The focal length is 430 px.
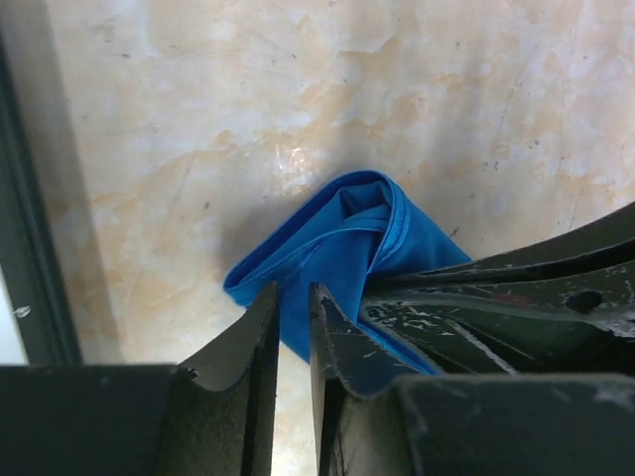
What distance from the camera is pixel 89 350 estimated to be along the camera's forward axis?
15.4 centimetres

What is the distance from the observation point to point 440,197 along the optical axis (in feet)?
0.67

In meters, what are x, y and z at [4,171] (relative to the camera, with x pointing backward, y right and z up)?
(-0.113, -0.086, 0.018)

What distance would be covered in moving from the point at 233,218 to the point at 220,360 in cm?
9.1

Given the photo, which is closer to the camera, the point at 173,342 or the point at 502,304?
the point at 502,304

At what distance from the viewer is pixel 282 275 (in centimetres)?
15.5

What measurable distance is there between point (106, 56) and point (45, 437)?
13.7 centimetres

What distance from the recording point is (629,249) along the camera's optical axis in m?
0.13

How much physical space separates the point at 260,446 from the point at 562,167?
225mm

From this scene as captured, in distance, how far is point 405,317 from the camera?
164 mm

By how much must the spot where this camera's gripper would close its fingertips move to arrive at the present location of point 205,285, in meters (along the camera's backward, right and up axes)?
(-0.018, -0.036, 0.001)

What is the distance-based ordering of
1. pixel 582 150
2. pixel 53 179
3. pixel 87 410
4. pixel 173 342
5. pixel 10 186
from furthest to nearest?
pixel 582 150 > pixel 173 342 > pixel 53 179 > pixel 10 186 > pixel 87 410

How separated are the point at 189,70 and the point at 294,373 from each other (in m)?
0.13

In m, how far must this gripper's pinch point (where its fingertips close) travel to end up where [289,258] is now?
0.01

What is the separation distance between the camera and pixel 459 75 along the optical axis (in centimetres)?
19.4

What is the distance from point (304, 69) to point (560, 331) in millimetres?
127

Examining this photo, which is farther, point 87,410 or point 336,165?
point 336,165

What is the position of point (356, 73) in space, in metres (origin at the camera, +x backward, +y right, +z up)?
(-0.173, 0.015, 0.066)

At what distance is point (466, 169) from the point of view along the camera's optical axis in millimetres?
208

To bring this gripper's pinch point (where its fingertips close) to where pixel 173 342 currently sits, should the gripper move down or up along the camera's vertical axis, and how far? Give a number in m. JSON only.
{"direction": "down", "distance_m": 0.022}

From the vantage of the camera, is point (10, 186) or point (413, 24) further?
point (413, 24)

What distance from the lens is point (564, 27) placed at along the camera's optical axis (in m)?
0.21

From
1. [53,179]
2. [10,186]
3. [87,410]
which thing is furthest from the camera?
[53,179]

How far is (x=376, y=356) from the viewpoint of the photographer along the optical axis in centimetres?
8.5

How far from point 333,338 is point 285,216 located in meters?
0.09

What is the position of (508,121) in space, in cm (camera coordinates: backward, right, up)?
(-21.2, 9.2, 5.7)

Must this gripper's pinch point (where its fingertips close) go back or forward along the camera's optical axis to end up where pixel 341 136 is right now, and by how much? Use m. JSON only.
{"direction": "forward", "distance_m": 0.028}
